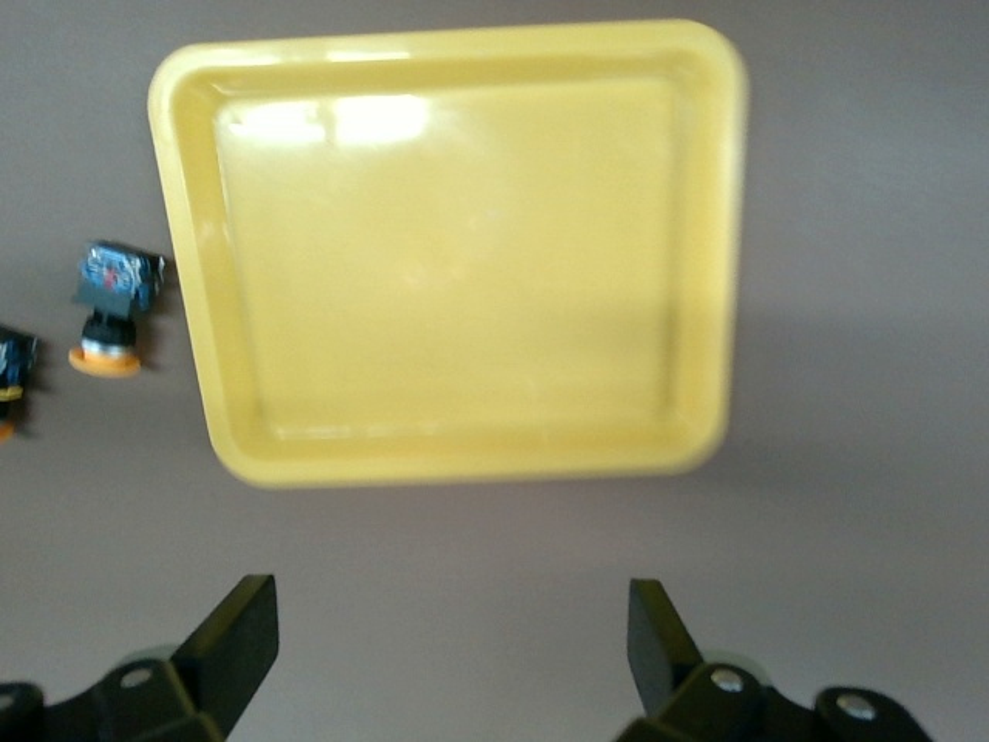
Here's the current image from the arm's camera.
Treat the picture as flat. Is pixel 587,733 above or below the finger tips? In the picture, pixel 587,733 is below the finger tips.
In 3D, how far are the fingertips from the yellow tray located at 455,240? That's about 26.1 centimeters.
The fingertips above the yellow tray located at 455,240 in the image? No.
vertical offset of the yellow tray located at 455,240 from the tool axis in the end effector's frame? It's 11.8 centimeters up in the gripper's frame.
